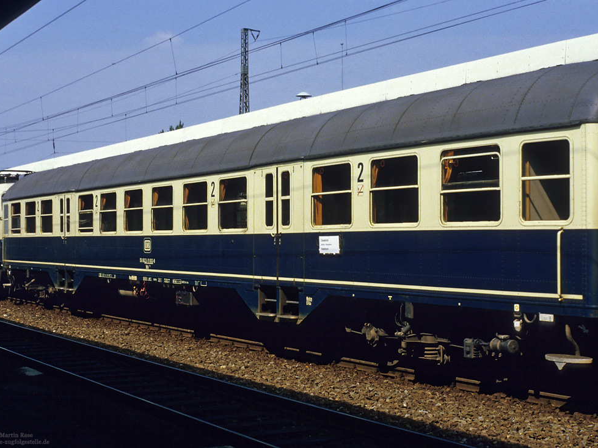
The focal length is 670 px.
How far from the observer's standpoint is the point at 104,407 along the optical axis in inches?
334

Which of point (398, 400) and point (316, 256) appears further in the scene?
point (316, 256)

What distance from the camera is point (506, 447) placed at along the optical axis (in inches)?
261

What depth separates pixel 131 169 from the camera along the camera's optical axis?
1534 cm

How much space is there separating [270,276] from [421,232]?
333 cm

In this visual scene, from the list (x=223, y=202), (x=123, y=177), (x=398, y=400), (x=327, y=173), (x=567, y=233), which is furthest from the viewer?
(x=123, y=177)

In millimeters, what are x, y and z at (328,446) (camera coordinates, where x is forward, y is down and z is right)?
(6789, 2249, 296)

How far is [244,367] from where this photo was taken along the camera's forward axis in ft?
36.7

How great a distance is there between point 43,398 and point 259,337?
219 inches

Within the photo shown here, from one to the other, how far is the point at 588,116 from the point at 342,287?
4229 mm

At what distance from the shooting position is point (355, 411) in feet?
26.9

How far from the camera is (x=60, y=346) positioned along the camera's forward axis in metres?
13.3

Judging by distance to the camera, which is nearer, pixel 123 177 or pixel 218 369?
pixel 218 369

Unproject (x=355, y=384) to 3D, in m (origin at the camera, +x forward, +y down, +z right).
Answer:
(9.55, 2.28, 0.80)

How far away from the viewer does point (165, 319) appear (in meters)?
16.7

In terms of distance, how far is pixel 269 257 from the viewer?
11212 millimetres

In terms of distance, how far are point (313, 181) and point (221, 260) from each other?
113 inches

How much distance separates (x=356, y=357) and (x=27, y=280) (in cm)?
1400

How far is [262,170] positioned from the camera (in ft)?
37.6

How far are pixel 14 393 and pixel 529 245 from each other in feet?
23.1

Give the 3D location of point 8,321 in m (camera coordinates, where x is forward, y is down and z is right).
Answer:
(18.11, 2.61, -7.76)

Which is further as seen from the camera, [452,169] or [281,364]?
[281,364]

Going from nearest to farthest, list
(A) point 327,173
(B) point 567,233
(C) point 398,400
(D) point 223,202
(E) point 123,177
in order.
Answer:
(B) point 567,233, (C) point 398,400, (A) point 327,173, (D) point 223,202, (E) point 123,177
